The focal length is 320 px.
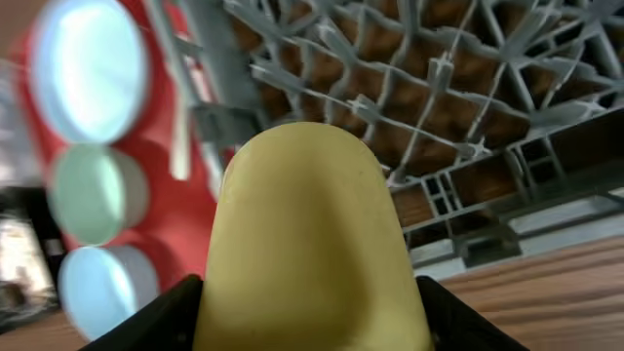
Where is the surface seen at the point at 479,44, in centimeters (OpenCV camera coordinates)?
(13.0, -9.9, 23.9)

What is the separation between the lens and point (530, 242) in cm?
17.3

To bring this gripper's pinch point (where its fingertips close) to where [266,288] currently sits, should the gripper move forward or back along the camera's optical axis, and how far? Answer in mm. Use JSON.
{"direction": "back", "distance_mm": 20}

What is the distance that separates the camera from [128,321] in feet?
0.21

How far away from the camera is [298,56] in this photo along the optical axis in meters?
0.29

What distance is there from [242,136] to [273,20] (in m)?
0.11

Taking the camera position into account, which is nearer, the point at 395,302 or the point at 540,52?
the point at 395,302

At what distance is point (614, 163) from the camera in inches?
8.75

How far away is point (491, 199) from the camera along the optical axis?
0.828 feet

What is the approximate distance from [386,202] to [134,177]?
34.2 centimetres

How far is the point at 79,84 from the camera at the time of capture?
0.41m

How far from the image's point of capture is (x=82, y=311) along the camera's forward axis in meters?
0.39

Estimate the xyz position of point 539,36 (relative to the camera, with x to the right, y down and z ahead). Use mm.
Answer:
(167, -100, 226)

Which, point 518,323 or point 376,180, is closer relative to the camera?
point 376,180

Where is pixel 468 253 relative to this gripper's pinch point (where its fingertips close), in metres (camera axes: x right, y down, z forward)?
(0.098, 0.014, 0.099)

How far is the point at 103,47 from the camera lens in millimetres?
386

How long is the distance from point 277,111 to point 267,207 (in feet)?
0.78

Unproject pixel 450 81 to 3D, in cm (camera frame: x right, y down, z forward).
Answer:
(11.4, -7.5, 25.3)

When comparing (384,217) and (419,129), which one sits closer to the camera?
(384,217)

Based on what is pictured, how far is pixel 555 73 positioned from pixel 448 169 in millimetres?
100

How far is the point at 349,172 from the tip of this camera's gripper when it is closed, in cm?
3.8

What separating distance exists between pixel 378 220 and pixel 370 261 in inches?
0.54

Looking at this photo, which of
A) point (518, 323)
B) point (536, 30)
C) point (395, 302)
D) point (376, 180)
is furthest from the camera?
point (518, 323)

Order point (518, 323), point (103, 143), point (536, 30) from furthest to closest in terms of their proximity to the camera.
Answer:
point (103, 143) > point (518, 323) > point (536, 30)

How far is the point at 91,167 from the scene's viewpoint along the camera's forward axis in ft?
1.29

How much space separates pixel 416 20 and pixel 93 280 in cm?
47.6

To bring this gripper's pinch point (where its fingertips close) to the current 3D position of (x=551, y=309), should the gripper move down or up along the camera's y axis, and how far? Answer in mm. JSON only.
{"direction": "down", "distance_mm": 72}
